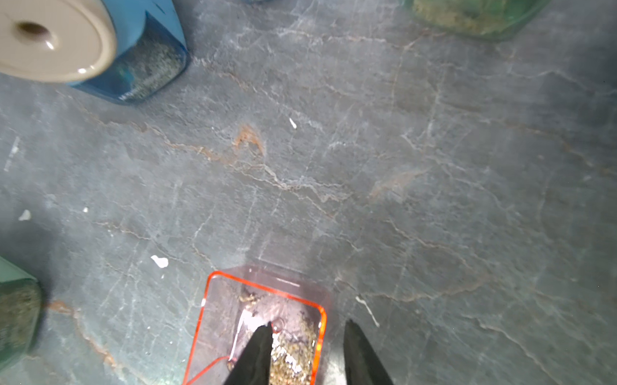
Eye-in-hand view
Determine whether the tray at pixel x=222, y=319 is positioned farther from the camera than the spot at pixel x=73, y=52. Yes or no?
yes

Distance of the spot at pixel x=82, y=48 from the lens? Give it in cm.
10cm

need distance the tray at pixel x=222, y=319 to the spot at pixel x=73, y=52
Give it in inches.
5in

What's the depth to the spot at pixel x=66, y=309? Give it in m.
0.16m

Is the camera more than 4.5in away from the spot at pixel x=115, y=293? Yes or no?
yes

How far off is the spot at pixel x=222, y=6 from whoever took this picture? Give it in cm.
14cm

